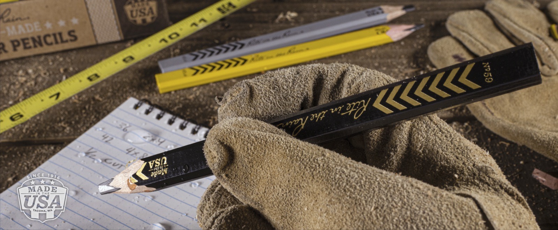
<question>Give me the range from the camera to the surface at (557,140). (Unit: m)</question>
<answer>Roughly 0.286 m</answer>
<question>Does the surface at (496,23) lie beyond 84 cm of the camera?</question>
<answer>No</answer>
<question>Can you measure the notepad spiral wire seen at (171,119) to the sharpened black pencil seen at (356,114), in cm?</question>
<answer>Roughly 13.6 cm</answer>
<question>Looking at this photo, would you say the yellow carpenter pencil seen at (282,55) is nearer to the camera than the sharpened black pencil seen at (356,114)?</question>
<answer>No</answer>
